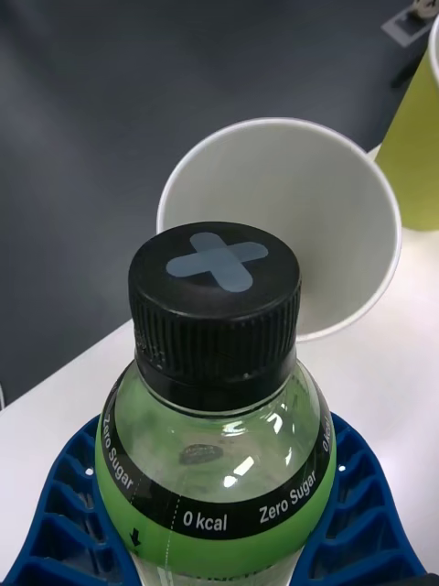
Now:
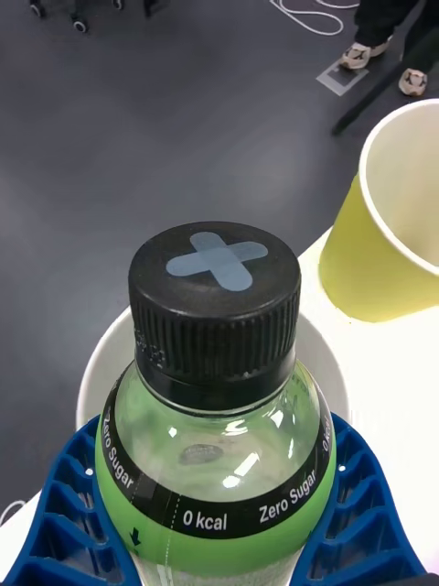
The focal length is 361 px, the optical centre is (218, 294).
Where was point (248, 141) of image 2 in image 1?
[302, 90]
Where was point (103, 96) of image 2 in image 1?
[161, 38]
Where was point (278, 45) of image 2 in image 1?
out of view
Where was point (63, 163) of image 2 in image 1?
[118, 102]
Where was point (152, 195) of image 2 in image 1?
[201, 138]
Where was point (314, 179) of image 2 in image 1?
[366, 133]
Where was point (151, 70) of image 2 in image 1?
[210, 13]
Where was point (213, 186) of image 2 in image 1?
hidden
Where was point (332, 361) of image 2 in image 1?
[384, 199]
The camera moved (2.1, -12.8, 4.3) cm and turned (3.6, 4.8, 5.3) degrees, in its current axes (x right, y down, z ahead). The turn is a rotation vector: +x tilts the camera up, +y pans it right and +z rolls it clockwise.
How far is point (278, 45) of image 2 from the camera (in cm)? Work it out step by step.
In image 1: out of view, so can't triangulate
Depth: about 170.2 cm
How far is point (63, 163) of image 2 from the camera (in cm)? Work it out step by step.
In image 1: (118, 102)
Lens distortion: small
Corrected for the turn = (118, 102) rotated by (-3.6, -4.8, -5.3) degrees = (72, 136)
Parallax in y = 136 - 163 = -27 px
Pixels from centre = 136 - 294 = -158 px
Depth = (focal length * move down - pixels from centre * move ahead) / parallax = (361 * (-12.8) - (-158) * 4.3) / (-27) = (-4620.8 - (-679.4)) / (-27) = -3941.4 / (-27) = 146.0 cm
